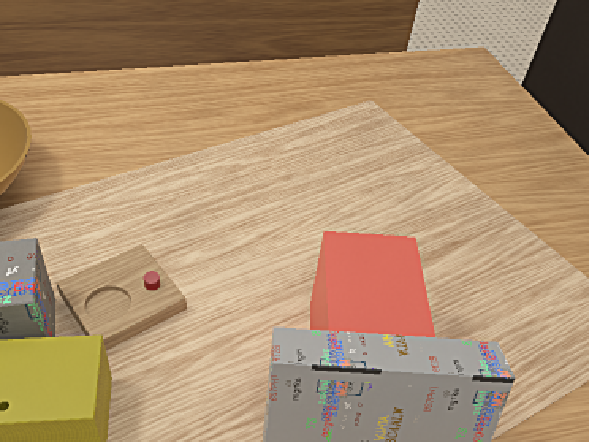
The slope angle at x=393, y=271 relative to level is 0°.
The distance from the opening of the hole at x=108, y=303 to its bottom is 0.5 centimeters.
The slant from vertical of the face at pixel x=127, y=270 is 90°.
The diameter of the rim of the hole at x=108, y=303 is 3.0 centimeters.
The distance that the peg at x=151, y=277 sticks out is 0.8 centimeters.
